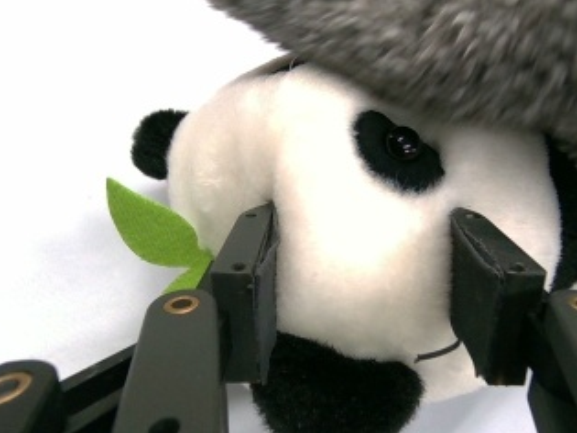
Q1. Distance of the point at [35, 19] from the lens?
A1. Around 226mm.

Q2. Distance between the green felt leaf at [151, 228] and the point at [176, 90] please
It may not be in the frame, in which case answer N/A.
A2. Around 130mm.

